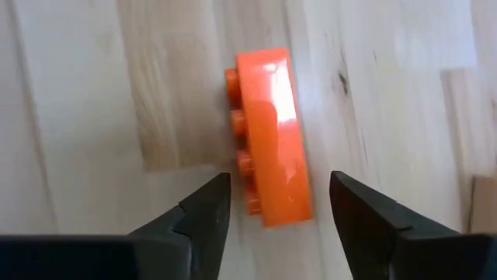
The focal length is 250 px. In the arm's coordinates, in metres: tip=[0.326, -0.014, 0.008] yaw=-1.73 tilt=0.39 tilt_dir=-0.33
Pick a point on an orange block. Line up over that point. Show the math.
Orange block: at (271, 136)
Spot straight below the gripper: (277, 183)
Error right in the image ≈ -0.005 m
Error up in the image ≈ 0.019 m
Image right, in the arm's axes = (cos(yaw), sin(yaw)) = (cos(-1.73), sin(-1.73)) = (-0.159, -0.987)
Image up, in the arm's axes = (-sin(yaw), cos(yaw)) = (0.987, -0.159)
Move = error right × image right + error up × image up = -0.005 × (-0.159, -0.987) + 0.019 × (0.987, -0.159) = (0.020, 0.002) m
Target = tip + move = (0.326, -0.014) + (0.020, 0.002) = (0.346, -0.012) m
Distance to move = √(0.020² + 0.002²) = 0.02010 m
Lined up to begin with (within 0.02 m)? 0.02010 ≥ 0.02, so no
